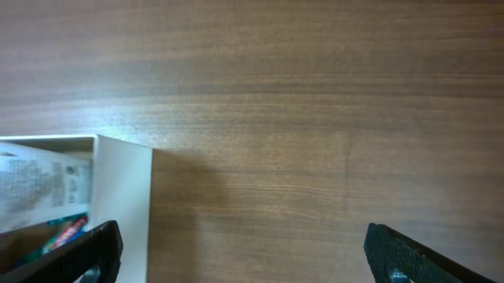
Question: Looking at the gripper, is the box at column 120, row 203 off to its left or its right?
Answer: Horizontally, the box at column 120, row 203 is offset from the gripper to the left.

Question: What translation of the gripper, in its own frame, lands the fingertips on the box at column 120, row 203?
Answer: In the gripper's own frame, the offset from the fingertips to the box at column 120, row 203 is 0.131 m left, 0.093 m down and 0.133 m forward.

